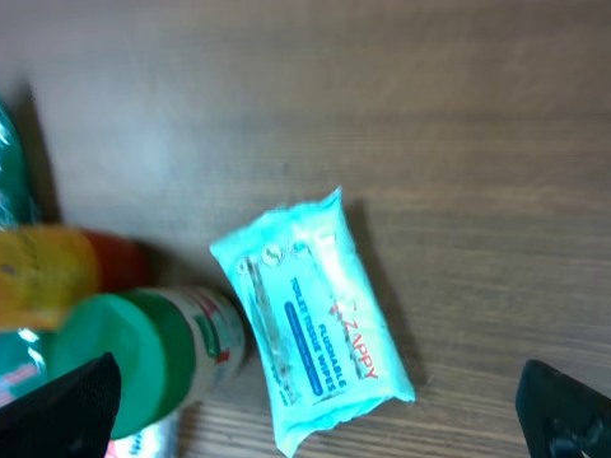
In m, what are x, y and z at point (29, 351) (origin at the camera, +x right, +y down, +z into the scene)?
(-0.174, 0.078, 0.265)

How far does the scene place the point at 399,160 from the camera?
0.790ft

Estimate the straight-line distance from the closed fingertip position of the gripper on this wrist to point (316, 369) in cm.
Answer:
12.3

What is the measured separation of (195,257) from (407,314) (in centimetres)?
14.0

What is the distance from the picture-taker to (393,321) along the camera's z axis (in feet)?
0.764

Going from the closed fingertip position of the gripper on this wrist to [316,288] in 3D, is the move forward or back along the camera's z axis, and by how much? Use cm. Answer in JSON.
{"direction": "forward", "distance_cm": 12.7}

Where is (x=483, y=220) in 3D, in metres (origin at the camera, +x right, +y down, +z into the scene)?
(0.098, -0.005, 0.224)

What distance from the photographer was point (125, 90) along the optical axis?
305 mm

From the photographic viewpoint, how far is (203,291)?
244 mm

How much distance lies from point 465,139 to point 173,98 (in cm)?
19.7

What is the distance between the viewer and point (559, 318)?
20.8cm

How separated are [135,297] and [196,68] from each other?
0.171 m

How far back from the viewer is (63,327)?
0.646 ft

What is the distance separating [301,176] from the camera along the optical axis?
258 millimetres

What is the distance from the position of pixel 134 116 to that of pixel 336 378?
9.01 inches

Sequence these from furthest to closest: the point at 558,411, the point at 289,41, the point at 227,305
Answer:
the point at 289,41 > the point at 227,305 > the point at 558,411

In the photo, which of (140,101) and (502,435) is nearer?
(502,435)

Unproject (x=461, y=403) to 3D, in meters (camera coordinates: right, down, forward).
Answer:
(0.084, 0.094, 0.218)

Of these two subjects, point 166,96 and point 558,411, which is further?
point 166,96

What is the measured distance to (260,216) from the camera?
10.37 inches

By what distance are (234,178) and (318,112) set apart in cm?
6.9

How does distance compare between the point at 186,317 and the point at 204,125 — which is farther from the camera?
the point at 204,125

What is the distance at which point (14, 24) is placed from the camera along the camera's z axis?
0.345 metres

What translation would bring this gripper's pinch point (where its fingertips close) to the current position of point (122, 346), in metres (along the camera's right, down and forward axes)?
(-0.085, 0.019, 0.093)

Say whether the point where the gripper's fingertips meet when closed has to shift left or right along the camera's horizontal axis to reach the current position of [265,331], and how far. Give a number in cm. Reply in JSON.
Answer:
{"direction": "left", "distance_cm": 2.4}

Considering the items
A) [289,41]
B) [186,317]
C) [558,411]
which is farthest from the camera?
[289,41]

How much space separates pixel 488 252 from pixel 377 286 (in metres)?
0.064
